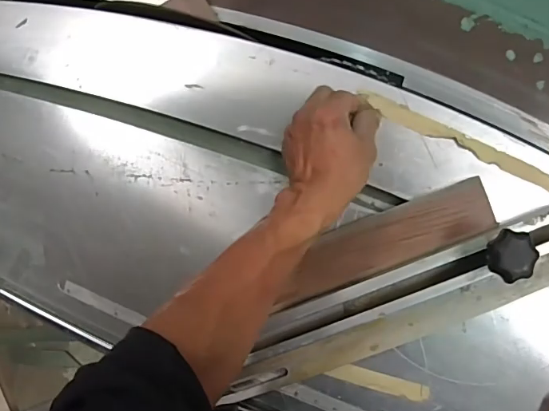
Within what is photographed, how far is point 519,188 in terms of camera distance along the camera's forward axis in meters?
0.47

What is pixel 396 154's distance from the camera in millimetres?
501

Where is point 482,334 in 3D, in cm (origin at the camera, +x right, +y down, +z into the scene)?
(21.8, 12.8, 47.1)

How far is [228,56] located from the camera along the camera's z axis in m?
0.54

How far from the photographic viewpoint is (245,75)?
536mm

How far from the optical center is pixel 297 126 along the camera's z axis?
45.5 cm

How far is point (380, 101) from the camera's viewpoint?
1.673 ft

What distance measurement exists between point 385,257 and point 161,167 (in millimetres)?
267

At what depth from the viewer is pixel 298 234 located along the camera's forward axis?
41.9 cm

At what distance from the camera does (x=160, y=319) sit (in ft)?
1.18

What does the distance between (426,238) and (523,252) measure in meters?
0.12

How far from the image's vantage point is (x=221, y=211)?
539 mm

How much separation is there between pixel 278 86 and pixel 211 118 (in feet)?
0.27

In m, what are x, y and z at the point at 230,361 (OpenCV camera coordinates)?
(-0.035, 0.122, 0.375)

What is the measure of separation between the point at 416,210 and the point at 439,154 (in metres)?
0.07

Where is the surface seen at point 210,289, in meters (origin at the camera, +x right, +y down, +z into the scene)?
(-0.050, 0.065, 0.381)
